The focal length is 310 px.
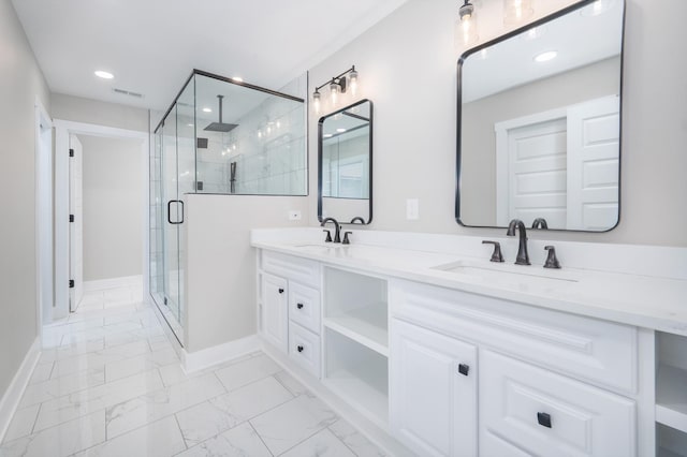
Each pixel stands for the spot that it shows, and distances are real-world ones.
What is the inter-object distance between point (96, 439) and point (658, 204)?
8.44ft

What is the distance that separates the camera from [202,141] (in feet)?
8.03

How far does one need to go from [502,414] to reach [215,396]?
162cm

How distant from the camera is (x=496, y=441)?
0.96 m

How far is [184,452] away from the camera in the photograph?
1.42 metres

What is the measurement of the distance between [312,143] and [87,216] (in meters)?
4.01

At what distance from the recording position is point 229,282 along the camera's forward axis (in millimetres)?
2340

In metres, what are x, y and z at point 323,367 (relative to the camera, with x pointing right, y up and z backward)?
(-0.11, -0.78, -1.74)

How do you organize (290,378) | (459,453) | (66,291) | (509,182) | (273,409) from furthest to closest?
(66,291) > (290,378) > (273,409) > (509,182) > (459,453)

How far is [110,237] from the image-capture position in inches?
187

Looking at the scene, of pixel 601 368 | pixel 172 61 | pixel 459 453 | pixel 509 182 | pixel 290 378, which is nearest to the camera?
pixel 601 368

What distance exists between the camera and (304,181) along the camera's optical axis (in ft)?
9.09

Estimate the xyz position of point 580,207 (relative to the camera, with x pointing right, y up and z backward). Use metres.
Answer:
(0.94, 0.08, -1.24)

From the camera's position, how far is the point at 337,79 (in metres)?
2.38

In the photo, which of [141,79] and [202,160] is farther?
[141,79]

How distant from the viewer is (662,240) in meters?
1.07

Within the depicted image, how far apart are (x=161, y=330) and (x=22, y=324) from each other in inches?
39.7

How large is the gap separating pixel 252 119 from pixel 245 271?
1406mm

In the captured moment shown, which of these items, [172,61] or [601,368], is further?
[172,61]

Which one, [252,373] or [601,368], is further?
[252,373]

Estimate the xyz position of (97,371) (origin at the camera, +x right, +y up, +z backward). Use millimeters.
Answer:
(-1704, -991, -2145)

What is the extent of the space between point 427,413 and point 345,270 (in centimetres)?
75

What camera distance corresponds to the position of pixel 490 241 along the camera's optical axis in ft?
4.75
